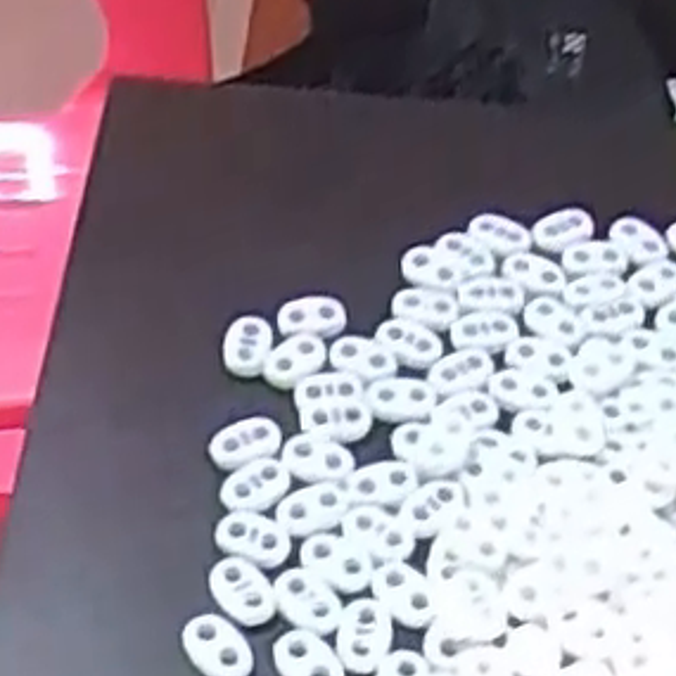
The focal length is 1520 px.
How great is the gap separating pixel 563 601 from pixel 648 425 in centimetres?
7.6

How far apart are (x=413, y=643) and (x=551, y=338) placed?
12.3cm

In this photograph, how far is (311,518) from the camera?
1.489 feet

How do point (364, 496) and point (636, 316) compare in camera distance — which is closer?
point (364, 496)

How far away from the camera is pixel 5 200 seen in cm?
120.3

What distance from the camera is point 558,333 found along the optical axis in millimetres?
505

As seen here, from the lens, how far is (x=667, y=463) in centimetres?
46.0

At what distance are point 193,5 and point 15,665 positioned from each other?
0.946 m

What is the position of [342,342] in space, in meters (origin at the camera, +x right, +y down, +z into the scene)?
(0.002, 0.002, 0.498)

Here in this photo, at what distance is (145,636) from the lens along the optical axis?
1.413ft

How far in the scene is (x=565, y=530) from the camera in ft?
1.457

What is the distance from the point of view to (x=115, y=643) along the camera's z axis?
0.431m

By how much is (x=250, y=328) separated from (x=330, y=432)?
1.90 inches

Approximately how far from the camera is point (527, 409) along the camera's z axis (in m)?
0.483

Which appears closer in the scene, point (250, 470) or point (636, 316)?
point (250, 470)

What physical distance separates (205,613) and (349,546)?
0.048m

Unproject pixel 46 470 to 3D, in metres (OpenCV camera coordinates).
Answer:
(-0.093, 0.042, 0.484)

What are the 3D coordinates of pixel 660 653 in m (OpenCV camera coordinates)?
(0.088, 0.086, 0.412)

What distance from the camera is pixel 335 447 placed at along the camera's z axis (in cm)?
47.1

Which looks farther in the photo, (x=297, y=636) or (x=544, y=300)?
(x=544, y=300)

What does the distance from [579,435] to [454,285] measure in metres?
0.075
